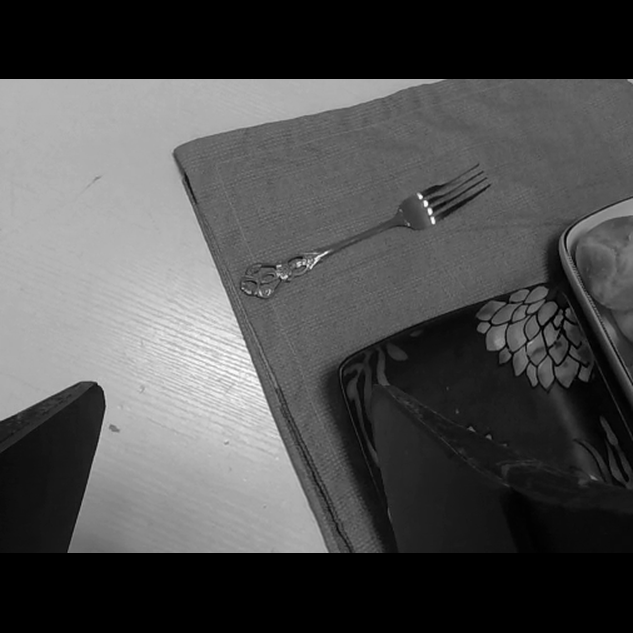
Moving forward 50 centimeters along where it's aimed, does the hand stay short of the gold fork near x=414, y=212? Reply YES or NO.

NO.

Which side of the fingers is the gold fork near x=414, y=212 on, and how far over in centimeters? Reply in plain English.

With respect to the gripper tips, the lateral displacement of the gold fork near x=414, y=212 is 12.7 centimeters right.

